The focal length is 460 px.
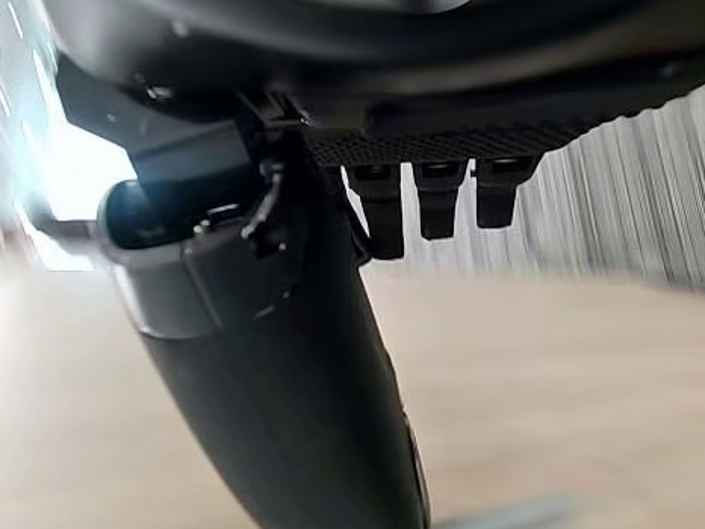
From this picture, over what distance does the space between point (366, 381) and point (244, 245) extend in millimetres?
33

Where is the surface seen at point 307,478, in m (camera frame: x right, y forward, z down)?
(-0.008, 0.083, 0.040)

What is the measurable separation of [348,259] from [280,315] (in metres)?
0.016

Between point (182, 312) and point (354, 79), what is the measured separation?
1.55 inches

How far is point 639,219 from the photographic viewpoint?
766 millimetres

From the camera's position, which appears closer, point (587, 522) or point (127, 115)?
point (127, 115)

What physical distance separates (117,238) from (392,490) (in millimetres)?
70

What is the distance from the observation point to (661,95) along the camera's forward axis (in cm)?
6.2

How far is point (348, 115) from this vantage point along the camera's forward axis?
66 millimetres

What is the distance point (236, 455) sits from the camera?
78 millimetres

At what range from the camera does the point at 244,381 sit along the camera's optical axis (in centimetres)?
7.1

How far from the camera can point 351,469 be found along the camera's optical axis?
8.4 centimetres

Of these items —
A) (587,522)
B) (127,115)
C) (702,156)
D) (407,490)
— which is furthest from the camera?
(702,156)

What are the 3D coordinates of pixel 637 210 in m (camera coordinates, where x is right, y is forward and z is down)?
(0.492, 0.769, -0.093)

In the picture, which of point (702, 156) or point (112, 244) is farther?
point (702, 156)

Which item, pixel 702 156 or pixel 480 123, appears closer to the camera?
pixel 480 123

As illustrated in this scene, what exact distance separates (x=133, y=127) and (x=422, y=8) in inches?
1.59

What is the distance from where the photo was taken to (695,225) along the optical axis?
686mm

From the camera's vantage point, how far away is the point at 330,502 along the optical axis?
0.088m

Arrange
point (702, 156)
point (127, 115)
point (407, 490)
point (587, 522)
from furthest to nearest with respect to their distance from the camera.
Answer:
point (702, 156)
point (587, 522)
point (407, 490)
point (127, 115)

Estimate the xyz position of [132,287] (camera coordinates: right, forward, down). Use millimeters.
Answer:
(-30, 64, 3)

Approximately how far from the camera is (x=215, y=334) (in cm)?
6.7

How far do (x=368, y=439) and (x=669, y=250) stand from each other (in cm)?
82.2
